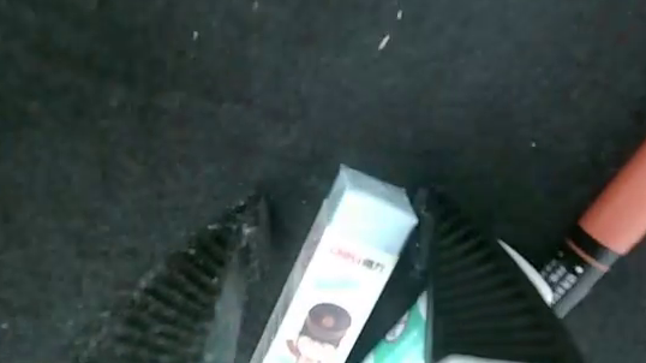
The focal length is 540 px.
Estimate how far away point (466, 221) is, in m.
0.117
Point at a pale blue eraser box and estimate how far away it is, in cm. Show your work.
Pixel: (322, 303)
Endpoints: (285, 283), (365, 323)
Size in the image = √((365 - 285)² + (323 - 283)²) = 89 px
Real size ≈ 2.1 cm
Depth = focal length · real size / size in the image = 540 · 2.1 / 89 = 12.7 cm
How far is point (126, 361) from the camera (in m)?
0.084
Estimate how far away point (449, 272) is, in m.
0.102
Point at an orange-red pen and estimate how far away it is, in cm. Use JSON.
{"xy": [644, 176], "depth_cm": 12.0}
